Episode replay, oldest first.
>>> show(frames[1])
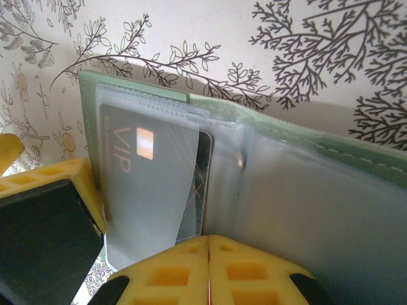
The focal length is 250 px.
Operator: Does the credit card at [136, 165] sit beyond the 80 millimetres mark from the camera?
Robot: yes
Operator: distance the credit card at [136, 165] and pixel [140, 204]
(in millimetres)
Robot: 19
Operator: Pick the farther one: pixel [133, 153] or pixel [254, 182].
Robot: pixel [133, 153]
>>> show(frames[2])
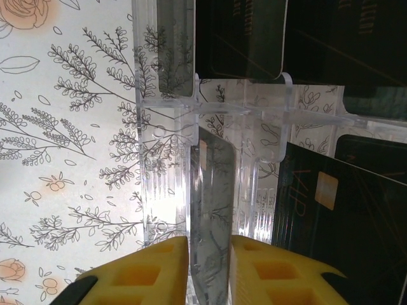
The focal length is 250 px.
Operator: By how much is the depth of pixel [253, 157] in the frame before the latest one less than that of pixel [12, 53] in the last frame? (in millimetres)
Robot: 47
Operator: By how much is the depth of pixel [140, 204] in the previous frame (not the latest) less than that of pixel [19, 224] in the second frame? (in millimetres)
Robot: 40
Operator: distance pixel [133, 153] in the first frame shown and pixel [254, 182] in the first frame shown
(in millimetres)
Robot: 54
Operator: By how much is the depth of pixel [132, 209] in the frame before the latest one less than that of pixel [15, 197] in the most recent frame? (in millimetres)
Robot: 32
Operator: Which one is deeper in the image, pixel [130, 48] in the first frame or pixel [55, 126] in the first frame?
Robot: pixel [55, 126] in the first frame
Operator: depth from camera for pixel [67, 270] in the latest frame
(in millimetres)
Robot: 163
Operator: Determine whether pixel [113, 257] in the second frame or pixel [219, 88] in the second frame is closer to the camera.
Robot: pixel [219, 88] in the second frame
